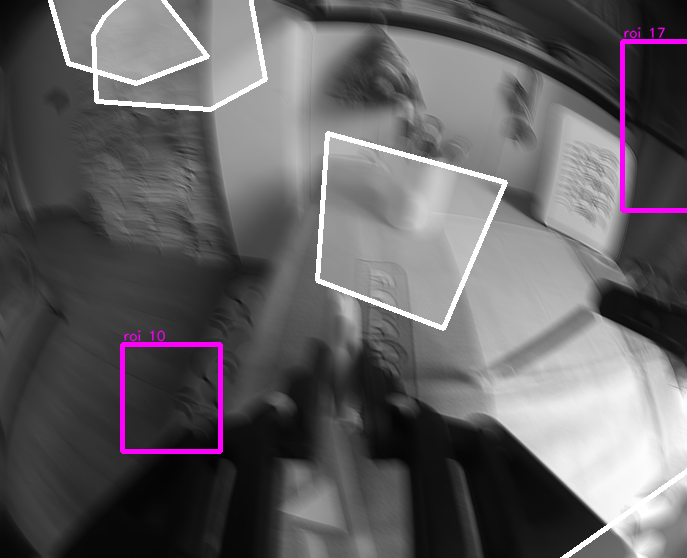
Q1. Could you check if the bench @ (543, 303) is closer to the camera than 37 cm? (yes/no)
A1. Yes.

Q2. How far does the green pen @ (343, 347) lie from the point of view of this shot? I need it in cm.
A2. Approximately 11.5 cm.

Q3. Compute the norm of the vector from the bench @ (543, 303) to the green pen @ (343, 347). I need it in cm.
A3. Around 26.2 cm, point to point.

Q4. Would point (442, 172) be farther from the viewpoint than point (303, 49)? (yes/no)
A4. No.

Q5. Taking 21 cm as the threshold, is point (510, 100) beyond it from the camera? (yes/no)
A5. Yes.

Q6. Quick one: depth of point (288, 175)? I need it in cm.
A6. Depth: 68.8 cm.

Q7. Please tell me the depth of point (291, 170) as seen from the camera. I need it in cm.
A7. 68.4 cm, roughly.

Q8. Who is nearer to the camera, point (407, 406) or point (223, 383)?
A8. The nearer one is point (407, 406).

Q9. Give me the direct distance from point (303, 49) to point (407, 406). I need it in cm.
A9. Roughly 74.2 cm.

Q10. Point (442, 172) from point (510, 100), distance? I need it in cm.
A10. About 52.7 cm.

